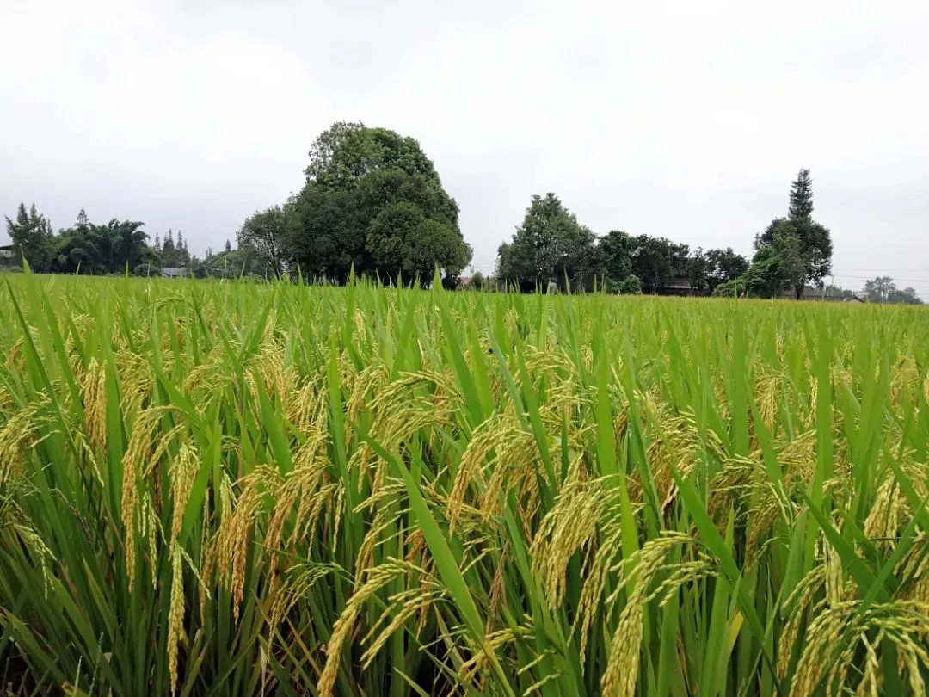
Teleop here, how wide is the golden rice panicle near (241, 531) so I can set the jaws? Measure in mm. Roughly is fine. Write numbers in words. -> Forty-one millimetres
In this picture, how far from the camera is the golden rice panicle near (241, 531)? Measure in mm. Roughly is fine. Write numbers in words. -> Eight hundred twenty-five millimetres
